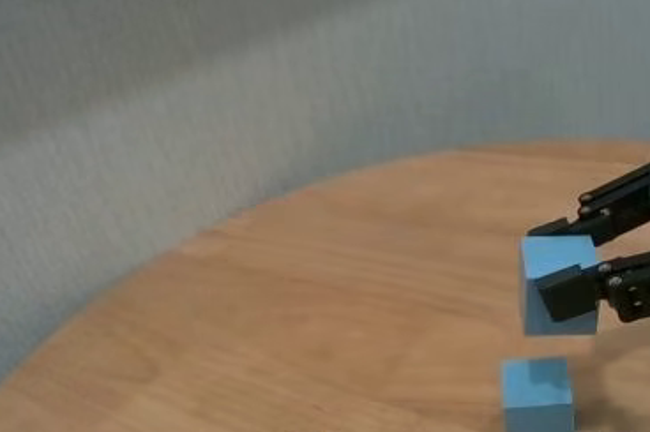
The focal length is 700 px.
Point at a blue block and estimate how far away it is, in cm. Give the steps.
Location: (537, 385)
Edge pixels: (505, 407), (572, 402)
Size in the image = sqrt((572 - 505)^2 + (407 - 402)^2) = 67 px
Real size ≈ 2.9 cm
Depth = focal length * real size / size in the image = 700 * 2.9 / 67 = 30.3 cm
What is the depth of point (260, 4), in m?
0.525
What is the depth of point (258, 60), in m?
0.539
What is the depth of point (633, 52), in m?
0.922
